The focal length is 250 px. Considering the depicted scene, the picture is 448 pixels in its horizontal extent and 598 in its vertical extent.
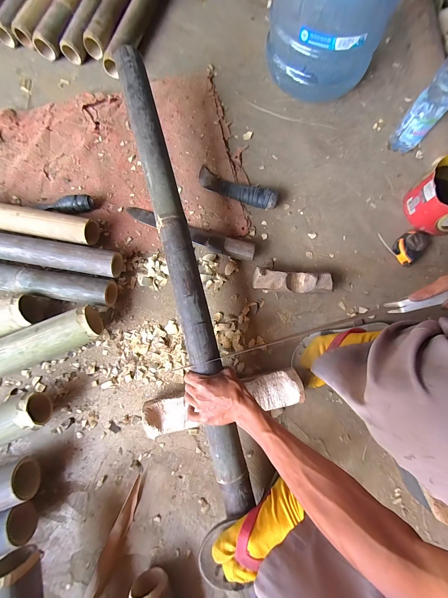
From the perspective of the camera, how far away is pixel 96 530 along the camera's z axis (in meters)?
0.460

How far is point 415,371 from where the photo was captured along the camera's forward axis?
0.172 m

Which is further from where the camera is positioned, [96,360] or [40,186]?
[40,186]

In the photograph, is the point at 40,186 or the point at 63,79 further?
the point at 63,79

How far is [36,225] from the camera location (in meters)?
0.532

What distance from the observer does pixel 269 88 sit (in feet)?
2.223

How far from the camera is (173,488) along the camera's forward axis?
48.4 centimetres

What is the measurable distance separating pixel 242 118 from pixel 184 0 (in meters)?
0.444

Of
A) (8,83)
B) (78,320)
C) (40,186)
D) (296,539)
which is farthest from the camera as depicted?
(8,83)

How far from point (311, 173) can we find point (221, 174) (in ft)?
0.736

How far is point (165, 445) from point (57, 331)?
0.309 meters

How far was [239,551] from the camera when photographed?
1.201 ft

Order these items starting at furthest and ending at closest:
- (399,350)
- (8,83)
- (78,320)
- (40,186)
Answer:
(8,83), (40,186), (78,320), (399,350)

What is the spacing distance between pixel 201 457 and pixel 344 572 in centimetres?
29.4

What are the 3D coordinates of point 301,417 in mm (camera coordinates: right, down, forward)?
(163, 253, 524)

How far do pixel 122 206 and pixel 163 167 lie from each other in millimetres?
167

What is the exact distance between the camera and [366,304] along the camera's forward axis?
56.6cm

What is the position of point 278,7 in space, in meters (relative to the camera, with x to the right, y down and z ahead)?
(0.116, -0.623, 0.562)

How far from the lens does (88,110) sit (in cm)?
65.7

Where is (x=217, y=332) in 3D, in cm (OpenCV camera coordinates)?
(-1.6, 7.7, 55.2)

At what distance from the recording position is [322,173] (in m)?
0.636

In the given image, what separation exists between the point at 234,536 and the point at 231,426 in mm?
153

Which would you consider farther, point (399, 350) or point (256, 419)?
point (256, 419)
